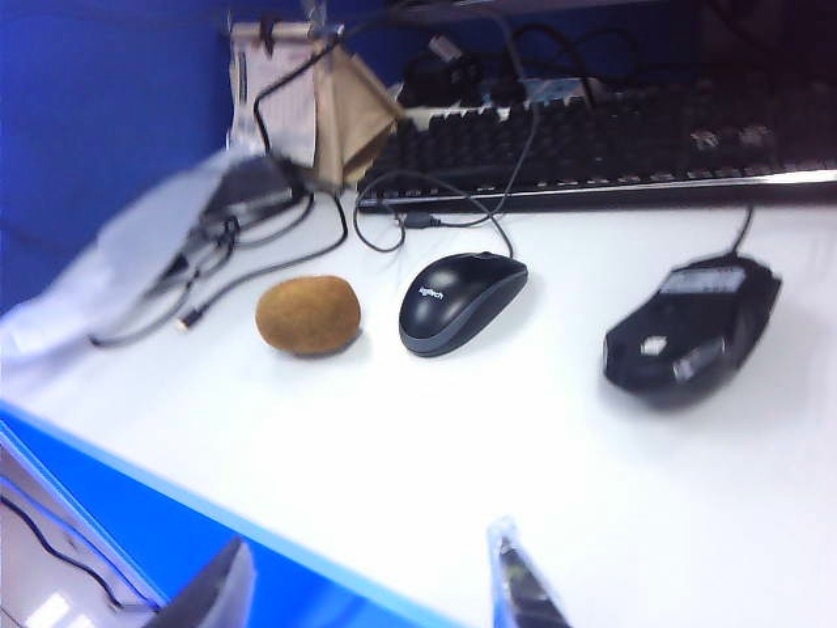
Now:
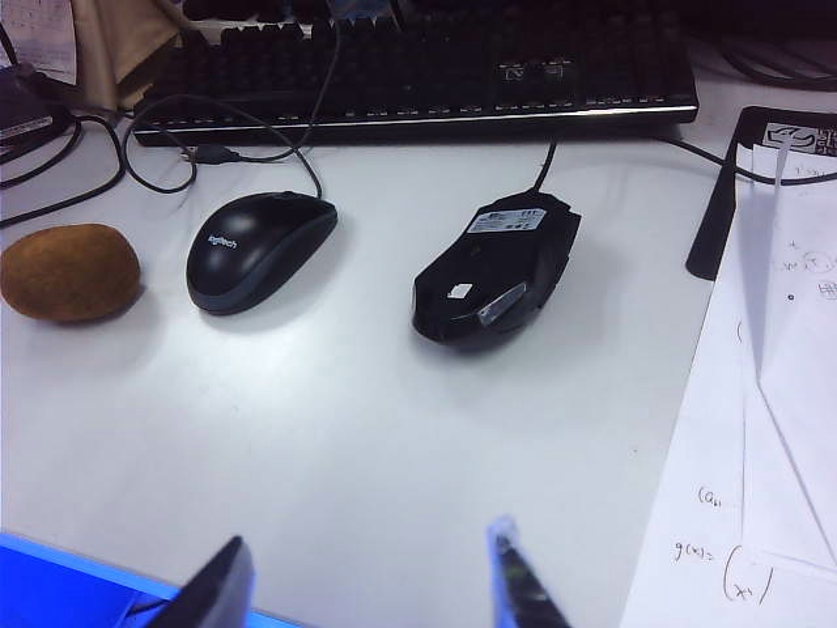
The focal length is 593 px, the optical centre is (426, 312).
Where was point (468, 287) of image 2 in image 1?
[664, 342]
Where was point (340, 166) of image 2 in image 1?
[530, 231]
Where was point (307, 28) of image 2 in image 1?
[505, 110]
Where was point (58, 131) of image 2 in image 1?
[295, 202]
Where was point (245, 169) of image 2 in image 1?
[446, 233]
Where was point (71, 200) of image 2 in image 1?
[306, 257]
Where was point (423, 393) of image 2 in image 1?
[612, 440]
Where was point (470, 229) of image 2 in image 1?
[663, 289]
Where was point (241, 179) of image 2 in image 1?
[442, 242]
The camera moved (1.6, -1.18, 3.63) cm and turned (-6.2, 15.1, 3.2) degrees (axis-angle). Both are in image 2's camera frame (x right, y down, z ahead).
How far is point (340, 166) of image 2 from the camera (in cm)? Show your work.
Match in image 1: (530, 231)
Lens distortion: small
Corrected for the turn = (530, 231) rotated by (6.2, -15.1, -3.2) degrees = (366, 164)
Disparity in x = 366 - 340 = 26 px
Pixels from centre = 366 - 426 = -60 px
Depth = (focal length * move right - pixels from centre * move ahead) / disparity = (593 * 1.6 - (-60) * 3.63) / 26 = (948.8 - (-217.8)) / 26 = 1166.6 / 26 = 44.9 cm
